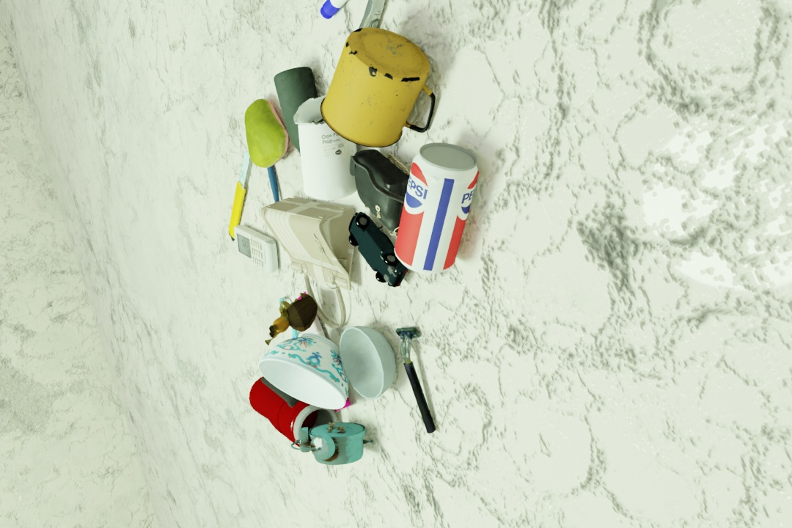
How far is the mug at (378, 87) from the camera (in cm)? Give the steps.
Edge pixels: (377, 28), (378, 147)
Actual size across the line of sight ≈ 13.4 cm
Apparent size = √((378 - 377)² + (147 - 28)²) = 119 px
Focal length ≈ 670 px
Distance = focal length · actual size / apparent size = 670 · 13.4 / 119 = 75.4 cm
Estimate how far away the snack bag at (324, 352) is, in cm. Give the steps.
Edge pixels: (312, 296), (322, 408)
Actual size across the line of sight ≈ 18.3 cm
Apparent size = √((322 - 312)² + (408 - 296)²) = 112 px
Distance = focal length · actual size / apparent size = 670 · 18.3 / 112 = 109.5 cm
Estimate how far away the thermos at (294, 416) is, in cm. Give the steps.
Edge pixels: (250, 388), (321, 424)
Actual size across the line of sight ≈ 13.8 cm
Apparent size = √((321 - 250)² + (424 - 388)²) = 80 px
Distance = focal length · actual size / apparent size = 670 · 13.8 / 80 = 115.6 cm
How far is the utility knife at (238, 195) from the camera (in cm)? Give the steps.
Edge pixels: (248, 153), (232, 240)
Actual size across the line of sight ≈ 16.1 cm
Apparent size = √((248 - 232)² + (240 - 153)²) = 88 px
Distance = focal length · actual size / apparent size = 670 · 16.1 / 88 = 122.6 cm
